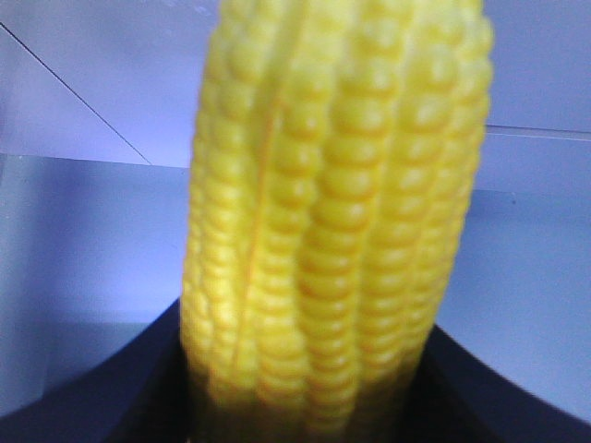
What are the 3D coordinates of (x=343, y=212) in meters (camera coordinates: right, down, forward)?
(0.007, 0.001, 0.067)

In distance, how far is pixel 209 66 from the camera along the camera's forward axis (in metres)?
0.069

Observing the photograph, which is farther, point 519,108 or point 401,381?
point 519,108

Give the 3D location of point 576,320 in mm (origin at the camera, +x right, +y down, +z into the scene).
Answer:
(586, 238, 963)

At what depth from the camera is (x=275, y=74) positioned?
0.063 m

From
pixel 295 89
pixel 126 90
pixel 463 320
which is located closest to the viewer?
pixel 295 89

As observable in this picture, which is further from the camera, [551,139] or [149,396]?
[551,139]

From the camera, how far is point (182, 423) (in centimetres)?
6.2

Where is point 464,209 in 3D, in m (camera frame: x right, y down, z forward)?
(0.029, 0.000, 0.079)

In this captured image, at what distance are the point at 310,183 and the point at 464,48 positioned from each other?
0.093 feet

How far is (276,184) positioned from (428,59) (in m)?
0.027

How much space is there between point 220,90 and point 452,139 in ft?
0.115

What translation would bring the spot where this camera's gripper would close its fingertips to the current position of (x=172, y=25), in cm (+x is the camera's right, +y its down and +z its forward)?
(-12.9, -21.9, 35.9)

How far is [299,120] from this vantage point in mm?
63

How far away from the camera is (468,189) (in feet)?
0.255

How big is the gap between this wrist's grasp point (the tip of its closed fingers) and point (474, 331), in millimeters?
956

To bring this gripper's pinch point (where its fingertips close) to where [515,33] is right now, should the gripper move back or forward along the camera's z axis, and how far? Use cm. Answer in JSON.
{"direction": "forward", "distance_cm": 30.6}

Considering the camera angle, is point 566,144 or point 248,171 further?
point 566,144

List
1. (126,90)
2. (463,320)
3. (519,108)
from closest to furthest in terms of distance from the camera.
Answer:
(519,108) < (126,90) < (463,320)

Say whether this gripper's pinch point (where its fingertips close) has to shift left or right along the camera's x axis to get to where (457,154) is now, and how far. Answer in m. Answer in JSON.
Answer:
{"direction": "right", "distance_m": 0.025}

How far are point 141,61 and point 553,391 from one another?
0.974 metres

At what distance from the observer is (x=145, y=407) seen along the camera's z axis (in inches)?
2.65

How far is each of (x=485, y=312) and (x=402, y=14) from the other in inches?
40.36

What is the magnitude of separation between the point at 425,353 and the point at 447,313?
36.45 inches

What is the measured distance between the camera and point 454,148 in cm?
7.0

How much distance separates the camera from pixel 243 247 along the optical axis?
0.071 meters

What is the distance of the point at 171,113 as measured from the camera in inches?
28.40
